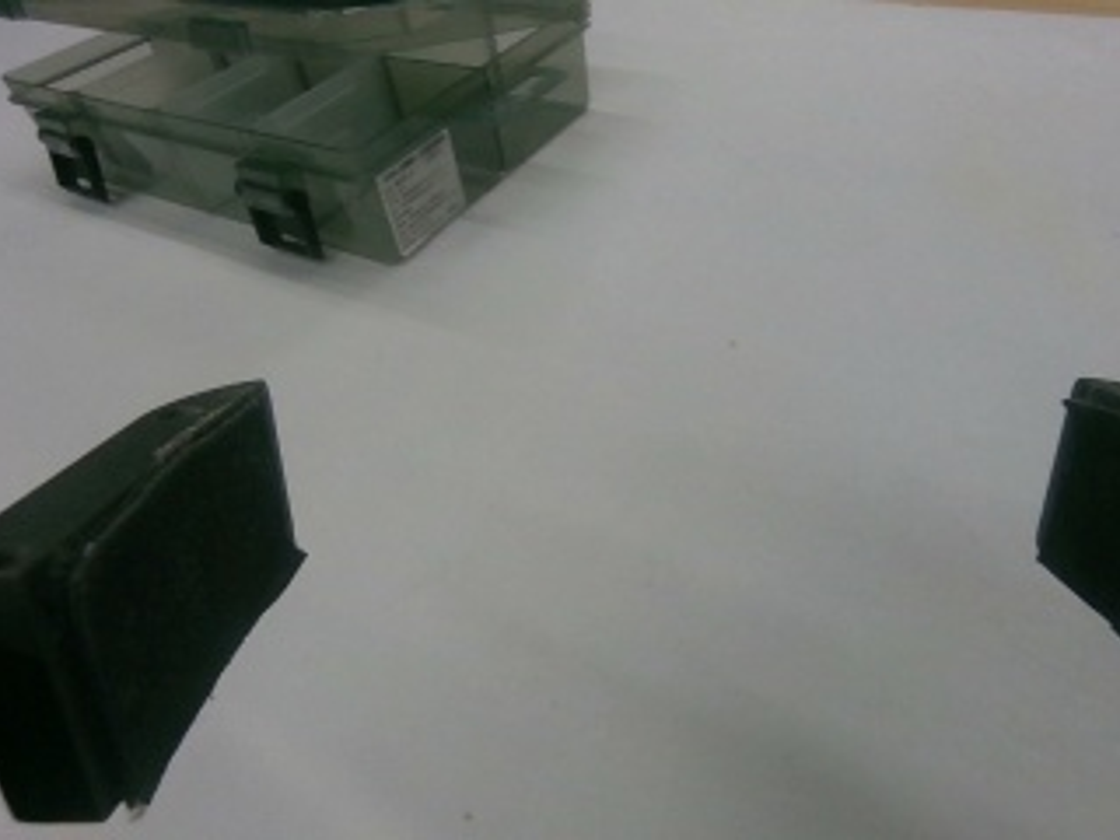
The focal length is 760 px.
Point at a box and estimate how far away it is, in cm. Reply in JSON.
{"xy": [302, 113], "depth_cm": 25.6}
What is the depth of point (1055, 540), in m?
0.09
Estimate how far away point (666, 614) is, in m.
0.15
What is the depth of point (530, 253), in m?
0.25
